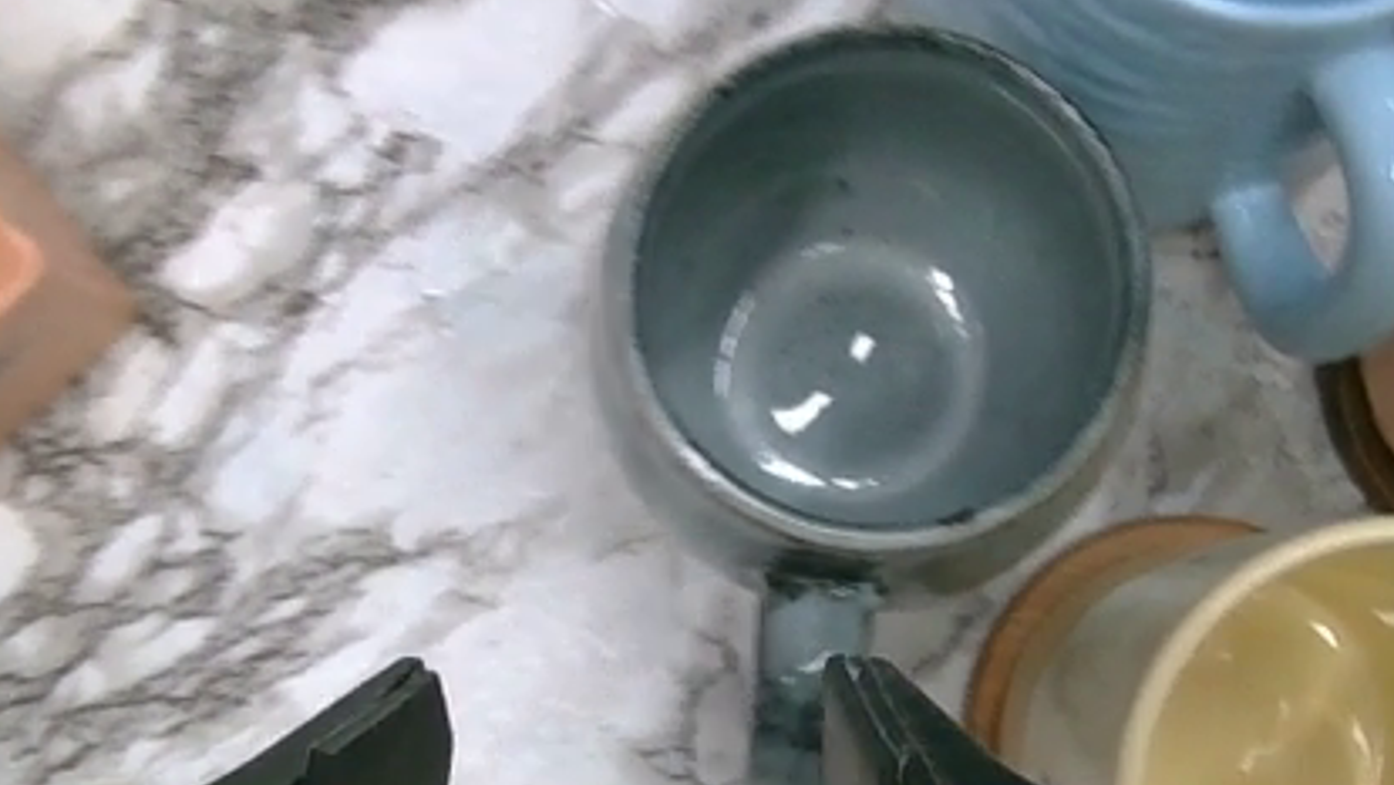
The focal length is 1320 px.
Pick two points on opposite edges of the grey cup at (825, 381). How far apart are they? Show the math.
Actual size ≈ 8.0 cm
Opposite edges: (621, 211), (1030, 552)
Apparent size = √((1030 − 621)² + (552 − 211)²) = 533 px
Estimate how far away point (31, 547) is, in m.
0.297
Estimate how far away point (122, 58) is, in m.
0.303
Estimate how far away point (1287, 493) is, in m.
0.280
